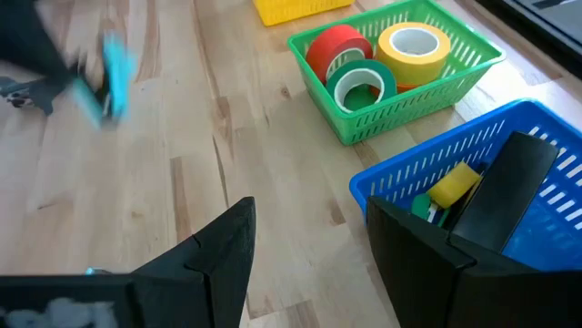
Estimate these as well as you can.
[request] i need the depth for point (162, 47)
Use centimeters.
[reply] about 38.1 cm
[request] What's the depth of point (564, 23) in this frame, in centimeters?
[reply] about 31.2 cm
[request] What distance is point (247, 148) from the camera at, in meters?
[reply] about 0.278 m
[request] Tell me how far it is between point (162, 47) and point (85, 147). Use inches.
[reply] about 6.4 in
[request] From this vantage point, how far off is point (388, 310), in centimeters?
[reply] about 19.5 cm
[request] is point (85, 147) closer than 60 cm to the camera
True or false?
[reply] true
